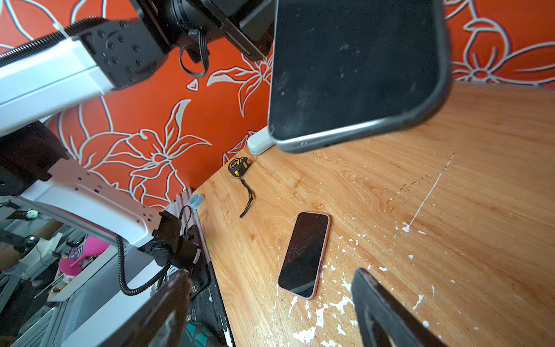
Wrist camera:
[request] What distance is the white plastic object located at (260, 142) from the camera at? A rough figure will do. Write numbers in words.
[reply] Sixty-five centimetres.
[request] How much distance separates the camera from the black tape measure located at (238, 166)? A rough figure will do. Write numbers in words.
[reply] Sixty-three centimetres.
